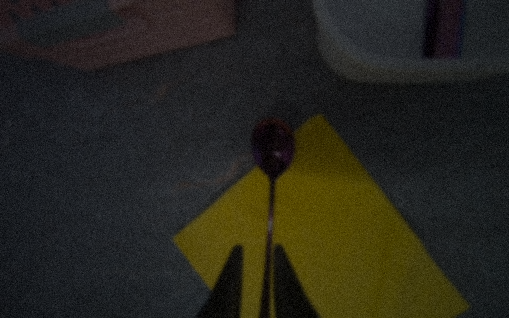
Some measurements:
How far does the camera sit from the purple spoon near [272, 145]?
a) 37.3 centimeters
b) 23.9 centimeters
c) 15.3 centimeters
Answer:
c
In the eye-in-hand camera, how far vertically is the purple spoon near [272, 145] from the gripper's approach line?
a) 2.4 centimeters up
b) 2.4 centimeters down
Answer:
a
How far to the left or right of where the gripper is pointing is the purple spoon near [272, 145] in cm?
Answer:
1.5 centimeters right
